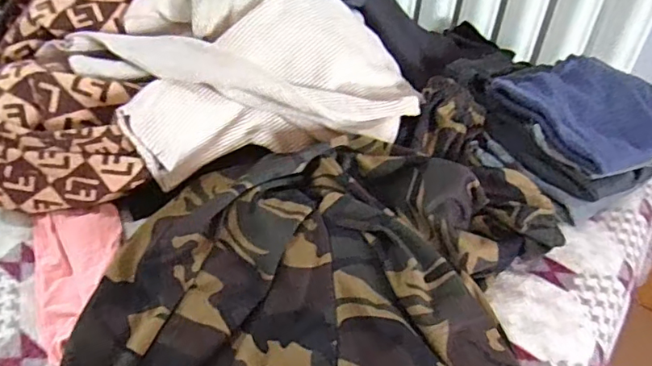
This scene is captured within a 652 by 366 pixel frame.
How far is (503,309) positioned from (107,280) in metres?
0.397

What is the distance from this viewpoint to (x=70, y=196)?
0.572 m

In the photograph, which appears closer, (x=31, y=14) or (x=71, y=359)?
(x=71, y=359)

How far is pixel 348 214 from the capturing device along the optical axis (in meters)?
0.547

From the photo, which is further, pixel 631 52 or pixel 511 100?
pixel 631 52

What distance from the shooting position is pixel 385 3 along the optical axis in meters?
0.899

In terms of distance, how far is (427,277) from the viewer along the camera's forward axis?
512mm

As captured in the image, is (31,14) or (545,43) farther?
(545,43)

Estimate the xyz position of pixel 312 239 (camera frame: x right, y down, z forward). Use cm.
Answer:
(-1.4, 5.5, 52.4)

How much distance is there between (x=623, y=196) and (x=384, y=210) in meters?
0.385

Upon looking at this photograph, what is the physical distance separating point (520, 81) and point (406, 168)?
1.033 feet

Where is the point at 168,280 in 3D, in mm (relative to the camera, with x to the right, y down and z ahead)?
(-154, 95, 513)

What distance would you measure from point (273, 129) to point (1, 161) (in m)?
0.295

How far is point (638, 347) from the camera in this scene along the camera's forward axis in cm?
124.9

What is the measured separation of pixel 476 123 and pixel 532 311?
27.2 centimetres

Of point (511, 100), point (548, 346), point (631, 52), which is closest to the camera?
point (548, 346)

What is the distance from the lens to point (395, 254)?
1.682ft

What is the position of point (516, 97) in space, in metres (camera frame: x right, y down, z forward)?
(0.253, -0.115, 0.711)

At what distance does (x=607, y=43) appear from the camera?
92.0 cm

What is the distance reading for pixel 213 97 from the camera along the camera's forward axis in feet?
1.947

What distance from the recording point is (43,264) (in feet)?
1.797

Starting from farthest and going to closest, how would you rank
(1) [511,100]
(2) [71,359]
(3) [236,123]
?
(1) [511,100], (3) [236,123], (2) [71,359]

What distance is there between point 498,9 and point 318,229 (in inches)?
27.13
